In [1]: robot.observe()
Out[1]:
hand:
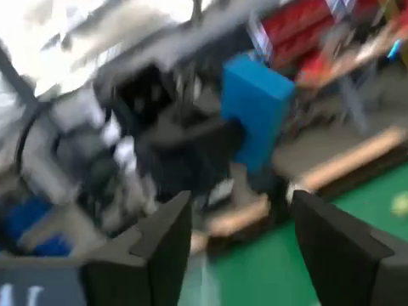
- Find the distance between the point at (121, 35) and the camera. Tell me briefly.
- Looks like 4.00 meters.
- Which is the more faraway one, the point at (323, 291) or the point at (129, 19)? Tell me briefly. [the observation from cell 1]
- Probably the point at (129, 19).
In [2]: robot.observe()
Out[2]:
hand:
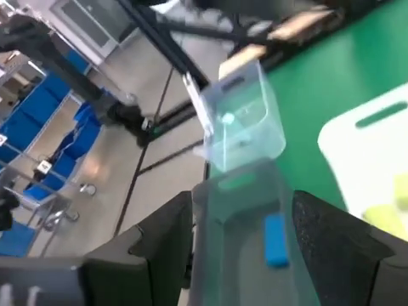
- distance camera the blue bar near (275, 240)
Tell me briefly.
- Close to 0.34 meters.
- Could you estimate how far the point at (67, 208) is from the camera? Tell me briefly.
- Roughly 3.09 meters.
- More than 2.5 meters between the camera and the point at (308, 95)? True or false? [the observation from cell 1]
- true
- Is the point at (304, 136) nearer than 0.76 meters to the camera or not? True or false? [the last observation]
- true
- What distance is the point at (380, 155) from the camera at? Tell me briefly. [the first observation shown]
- Close to 0.68 meters.
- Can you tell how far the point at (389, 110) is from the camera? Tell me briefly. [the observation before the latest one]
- About 2.83 meters.
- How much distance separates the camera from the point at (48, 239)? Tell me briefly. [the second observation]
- The point at (48, 239) sits about 2.99 meters away.
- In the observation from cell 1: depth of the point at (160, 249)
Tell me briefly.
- Approximately 0.07 meters.
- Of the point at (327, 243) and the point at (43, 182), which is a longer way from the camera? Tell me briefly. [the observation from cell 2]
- The point at (43, 182).
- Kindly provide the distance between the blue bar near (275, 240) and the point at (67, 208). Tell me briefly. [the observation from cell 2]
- About 3.21 meters.
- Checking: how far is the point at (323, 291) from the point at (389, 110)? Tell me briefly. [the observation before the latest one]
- Looks like 3.39 meters.
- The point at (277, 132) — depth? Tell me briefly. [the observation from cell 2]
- The camera is 0.42 meters from the point at (277, 132).
